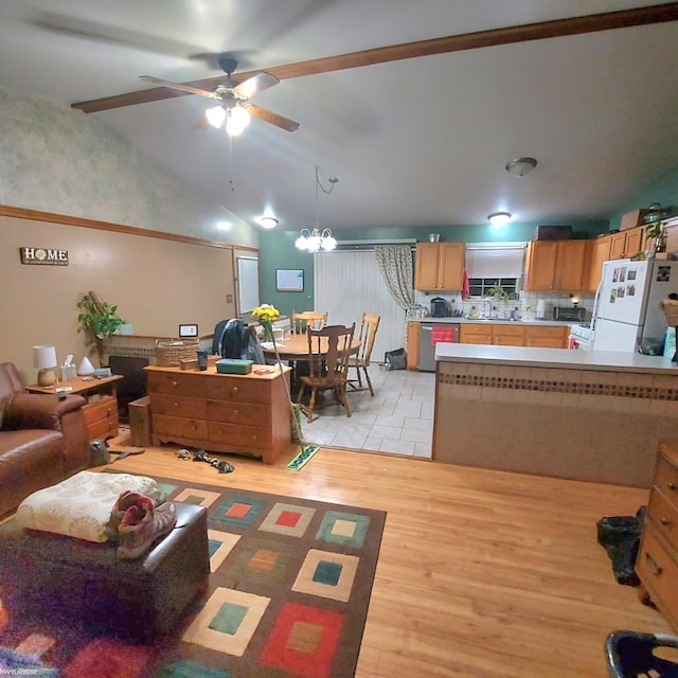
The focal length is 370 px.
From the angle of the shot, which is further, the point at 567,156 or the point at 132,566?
the point at 567,156

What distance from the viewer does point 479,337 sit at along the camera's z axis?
552 cm

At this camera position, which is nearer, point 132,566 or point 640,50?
point 132,566

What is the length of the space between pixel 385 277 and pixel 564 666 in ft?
17.6

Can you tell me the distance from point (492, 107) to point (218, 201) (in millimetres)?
3933

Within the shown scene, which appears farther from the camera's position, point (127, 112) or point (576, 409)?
point (127, 112)

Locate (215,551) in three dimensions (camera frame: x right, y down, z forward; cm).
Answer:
(-66, 113, 199)

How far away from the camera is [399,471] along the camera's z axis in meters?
2.80

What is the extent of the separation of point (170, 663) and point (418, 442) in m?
2.35

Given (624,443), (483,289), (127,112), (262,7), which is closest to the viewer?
(262,7)

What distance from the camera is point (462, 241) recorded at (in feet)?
19.3

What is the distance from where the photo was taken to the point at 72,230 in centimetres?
354

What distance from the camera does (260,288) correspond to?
275 inches

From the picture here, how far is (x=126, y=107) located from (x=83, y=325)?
2.11 m

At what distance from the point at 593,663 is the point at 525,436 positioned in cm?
149

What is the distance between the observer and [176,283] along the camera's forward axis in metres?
4.87

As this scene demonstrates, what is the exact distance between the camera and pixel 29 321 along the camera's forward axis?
322 centimetres

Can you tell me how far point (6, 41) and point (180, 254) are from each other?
8.42 feet

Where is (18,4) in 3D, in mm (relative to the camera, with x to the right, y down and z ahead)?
(-1882, -1963, 2193)

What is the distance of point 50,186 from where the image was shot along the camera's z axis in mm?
3320

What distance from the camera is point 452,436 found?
2.90 meters

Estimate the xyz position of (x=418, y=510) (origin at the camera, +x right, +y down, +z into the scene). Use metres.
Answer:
(0.50, 1.08, 2.35)

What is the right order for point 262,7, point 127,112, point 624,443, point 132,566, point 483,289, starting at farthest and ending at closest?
point 483,289 → point 127,112 → point 624,443 → point 262,7 → point 132,566
